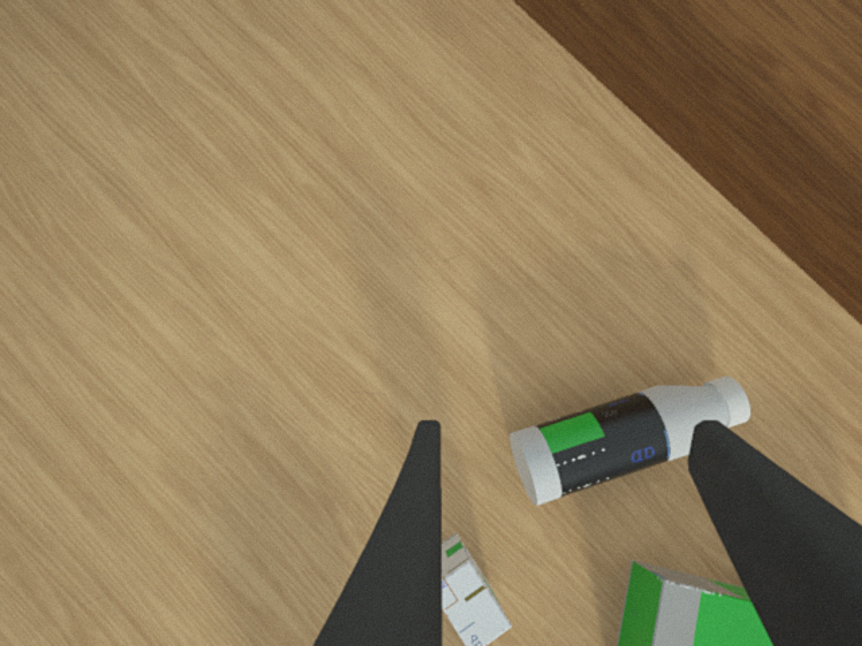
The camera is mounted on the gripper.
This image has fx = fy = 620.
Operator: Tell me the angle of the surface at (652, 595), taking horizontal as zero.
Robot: 90 deg
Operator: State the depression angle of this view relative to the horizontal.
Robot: 81 deg
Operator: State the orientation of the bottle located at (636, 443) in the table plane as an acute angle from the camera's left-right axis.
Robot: 17 deg
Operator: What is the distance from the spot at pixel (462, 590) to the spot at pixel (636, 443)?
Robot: 13 cm
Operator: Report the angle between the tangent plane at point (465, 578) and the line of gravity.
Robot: 90 deg
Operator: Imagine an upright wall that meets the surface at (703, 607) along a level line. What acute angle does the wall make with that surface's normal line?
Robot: 0 deg
